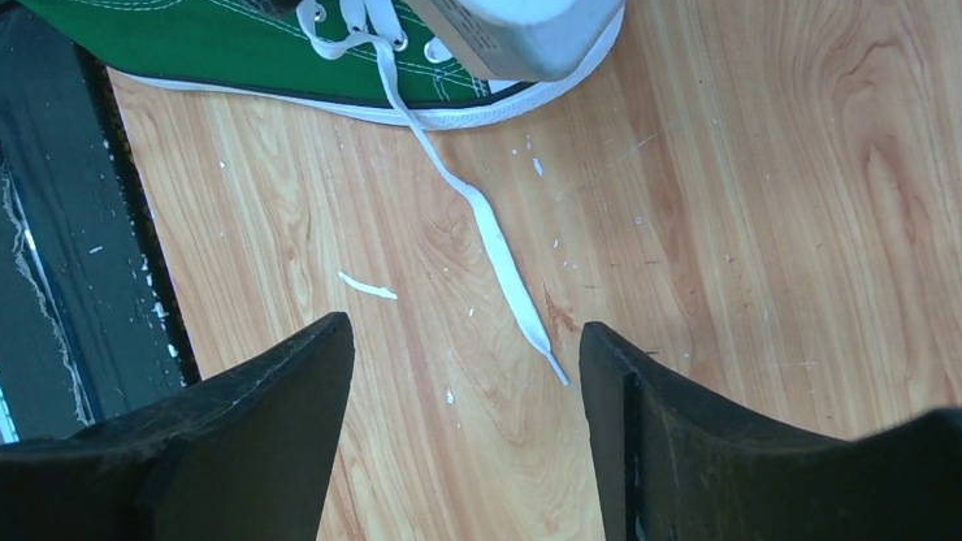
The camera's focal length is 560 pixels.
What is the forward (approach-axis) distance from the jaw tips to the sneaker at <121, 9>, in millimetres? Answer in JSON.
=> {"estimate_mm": 153}
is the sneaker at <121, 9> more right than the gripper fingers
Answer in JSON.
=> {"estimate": false}
